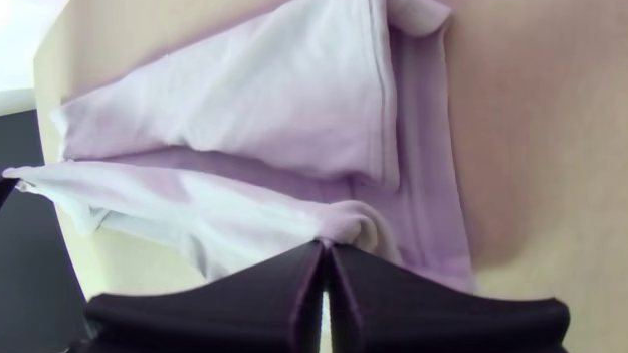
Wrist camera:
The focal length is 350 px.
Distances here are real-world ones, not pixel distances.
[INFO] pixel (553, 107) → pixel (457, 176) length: 6.2 centimetres
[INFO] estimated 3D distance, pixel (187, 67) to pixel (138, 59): 12.4 centimetres
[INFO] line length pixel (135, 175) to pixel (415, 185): 19.3 centimetres
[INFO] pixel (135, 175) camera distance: 23.1 centimetres
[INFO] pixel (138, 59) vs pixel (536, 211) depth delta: 15.7 centimetres
